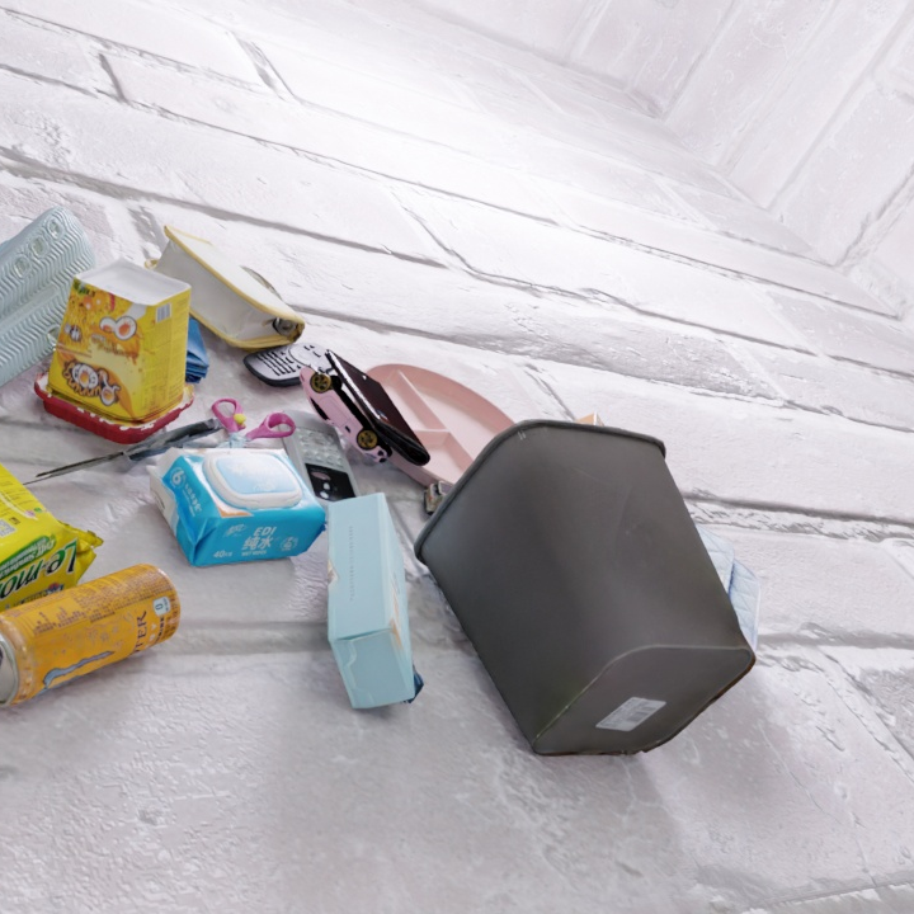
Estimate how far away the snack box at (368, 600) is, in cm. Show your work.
Edge pixels: (353, 497), (380, 706)
Actual size parallel to the image plane ~ 16.6 cm
Size in pixels = sqrt((380 - 353)**2 + (706 - 497)**2) = 211 px
Focal length ~ 1160 px
Depth = focal length * actual size / size in pixels = 1160 * 16.6 / 211 = 91.3 cm
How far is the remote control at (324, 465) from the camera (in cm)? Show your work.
Edge pixels: (286, 408), (333, 502)
Actual size parallel to the image plane ~ 9.9 cm
Size in pixels = sqrt((333 - 286)**2 + (502 - 408)**2) = 105 px
Depth = focal length * actual size / size in pixels = 1160 * 9.9 / 105 = 109.4 cm
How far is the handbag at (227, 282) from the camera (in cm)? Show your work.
Edge pixels: (164, 233), (301, 335)
Actual size parallel to the image plane ~ 18.6 cm
Size in pixels = sqrt((301 - 164)**2 + (335 - 233)**2) = 171 px
Depth = focal length * actual size / size in pixels = 1160 * 18.6 / 171 = 126.2 cm
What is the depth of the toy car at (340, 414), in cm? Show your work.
Edge pixels: (306, 366), (376, 461)
Actual size parallel to the image plane ~ 11.5 cm
Size in pixels = sqrt((376 - 306)**2 + (461 - 366)**2) = 118 px
Depth = focal length * actual size / size in pixels = 1160 * 11.5 / 118 = 113.1 cm
